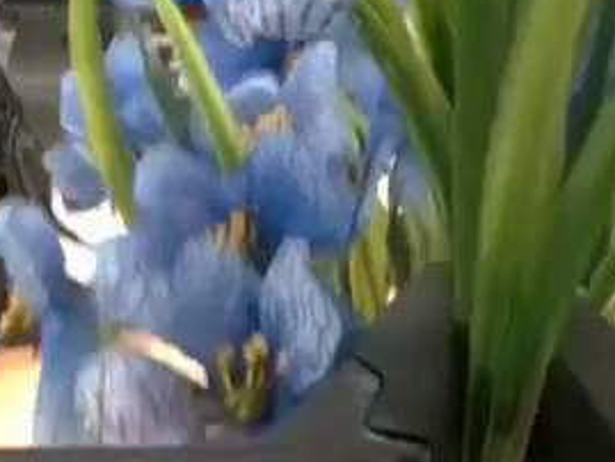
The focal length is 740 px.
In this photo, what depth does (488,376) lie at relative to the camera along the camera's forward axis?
8.3 cm

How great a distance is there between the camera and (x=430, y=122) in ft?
0.29

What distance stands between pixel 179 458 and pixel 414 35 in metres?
0.07

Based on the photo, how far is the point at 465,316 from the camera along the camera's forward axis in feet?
0.27

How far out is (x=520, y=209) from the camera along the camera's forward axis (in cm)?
7.6

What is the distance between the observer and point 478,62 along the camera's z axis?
75 millimetres

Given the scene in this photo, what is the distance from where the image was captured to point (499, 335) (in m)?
0.08

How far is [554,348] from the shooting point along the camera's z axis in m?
0.08

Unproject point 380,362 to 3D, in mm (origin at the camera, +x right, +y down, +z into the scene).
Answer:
(7, 13, 74)

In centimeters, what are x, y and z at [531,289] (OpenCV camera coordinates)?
(2.4, 0.6, 7.8)

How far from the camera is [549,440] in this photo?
0.08m

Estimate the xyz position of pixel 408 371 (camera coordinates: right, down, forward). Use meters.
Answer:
(0.010, 0.013, 0.071)

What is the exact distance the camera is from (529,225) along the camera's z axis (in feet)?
0.25
